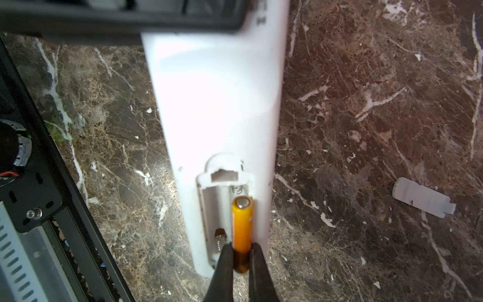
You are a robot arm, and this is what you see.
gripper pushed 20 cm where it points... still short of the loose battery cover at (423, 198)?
No
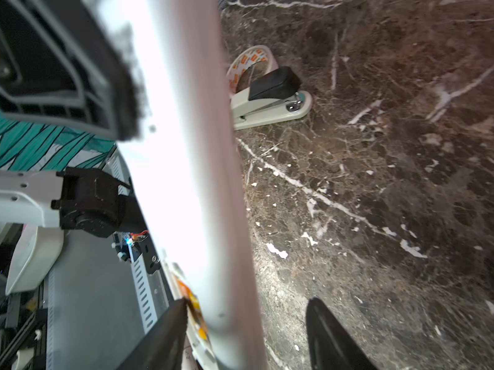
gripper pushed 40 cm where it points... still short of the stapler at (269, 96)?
No
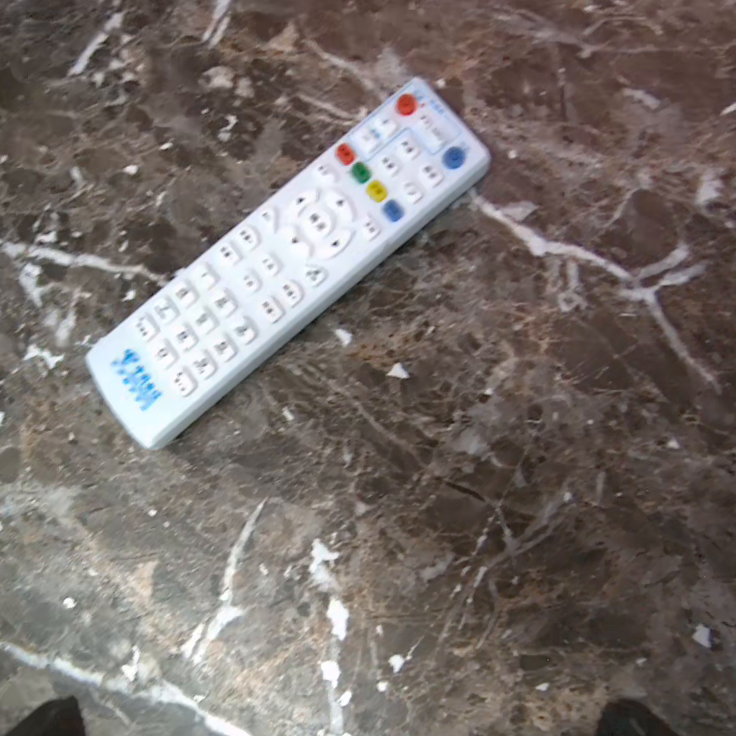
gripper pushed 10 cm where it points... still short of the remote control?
Yes
